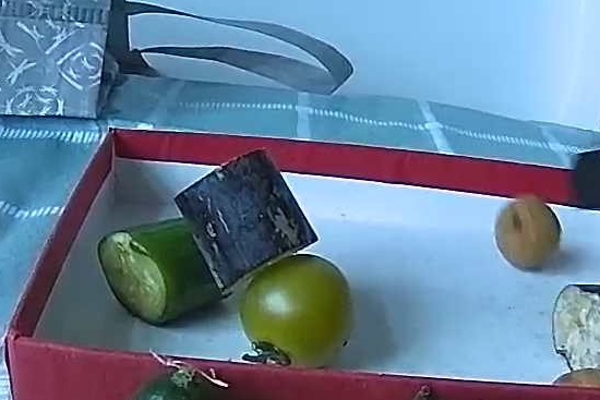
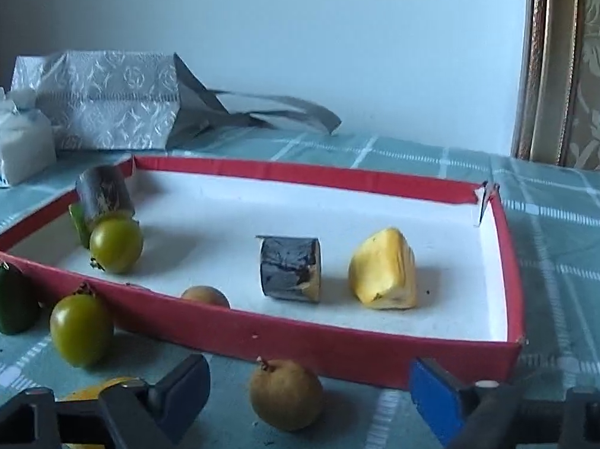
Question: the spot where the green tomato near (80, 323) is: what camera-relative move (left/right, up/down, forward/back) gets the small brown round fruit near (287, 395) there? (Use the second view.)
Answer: 100 mm to the left, 22 mm up, 24 mm forward

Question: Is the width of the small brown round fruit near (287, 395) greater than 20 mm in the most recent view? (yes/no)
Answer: yes

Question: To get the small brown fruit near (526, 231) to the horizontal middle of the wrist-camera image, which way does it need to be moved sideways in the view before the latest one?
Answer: left

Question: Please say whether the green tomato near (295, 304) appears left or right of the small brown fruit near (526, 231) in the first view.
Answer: left

